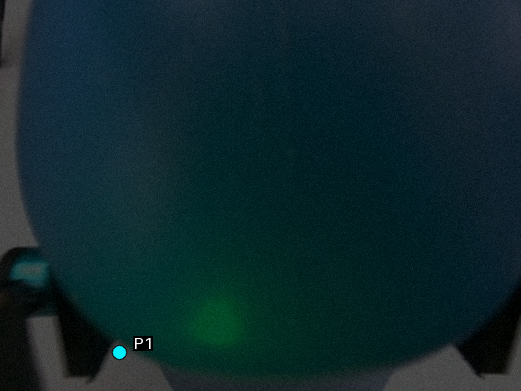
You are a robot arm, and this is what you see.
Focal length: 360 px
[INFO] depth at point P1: 170 mm.
